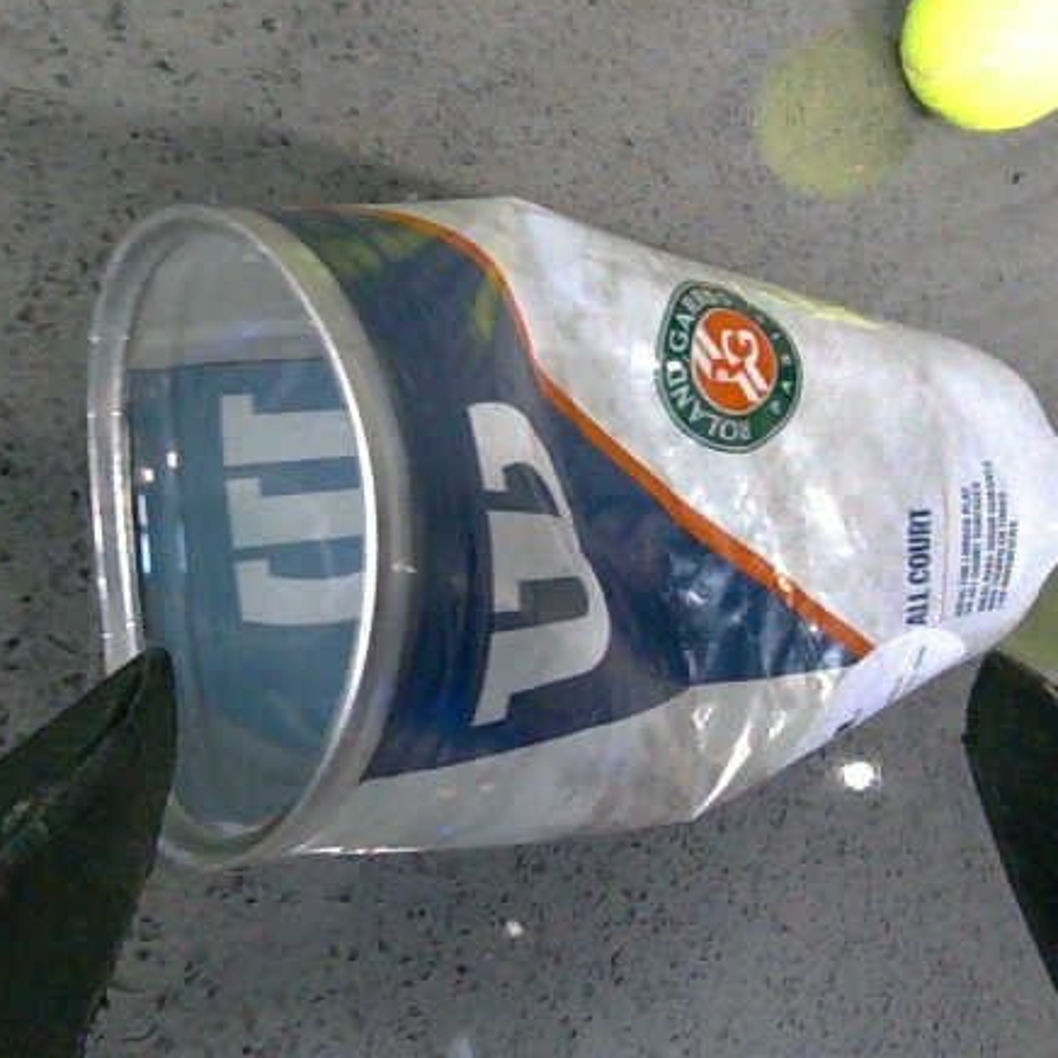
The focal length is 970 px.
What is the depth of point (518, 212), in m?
0.147
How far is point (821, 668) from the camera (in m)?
0.158
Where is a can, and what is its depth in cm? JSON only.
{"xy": [488, 525], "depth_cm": 11.4}
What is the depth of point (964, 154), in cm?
39.6
